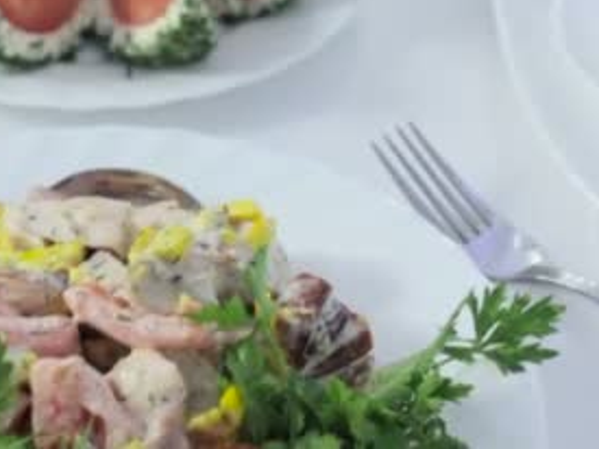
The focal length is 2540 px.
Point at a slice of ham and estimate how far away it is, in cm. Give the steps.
Pixel: (136, 321)
Edge pixels: (64, 299), (214, 345)
Apparent span = sqrt((214 - 64)^2 + (345 - 299)^2) = 157 px
Physical span ≈ 4.8 cm
Depth = focal length * physical span / apparent span = 2540 * 4.8 / 157 = 77.7 cm
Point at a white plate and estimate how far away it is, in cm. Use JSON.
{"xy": [109, 75], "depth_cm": 97.0}
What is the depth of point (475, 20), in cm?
102.3
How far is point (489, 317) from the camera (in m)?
0.783
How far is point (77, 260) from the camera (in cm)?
80.5
